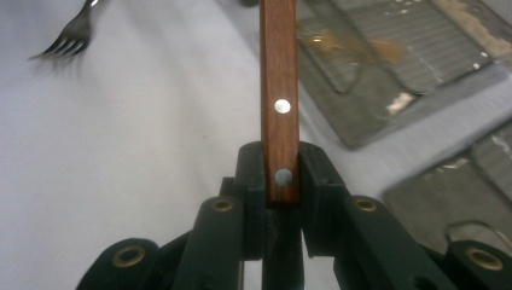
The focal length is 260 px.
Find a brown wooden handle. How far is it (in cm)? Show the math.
Location: (278, 91)
Opposite edges: (261, 104), (298, 103)
Span in the image = sqrt((298 - 261)^2 + (104 - 103)^2) = 37 px
Physical span ≈ 1.3 cm
Depth = focal length * physical span / span in the image = 260 * 1.3 / 37 = 9.1 cm
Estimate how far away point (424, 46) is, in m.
0.294
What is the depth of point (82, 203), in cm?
16.0
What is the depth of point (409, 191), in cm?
20.3
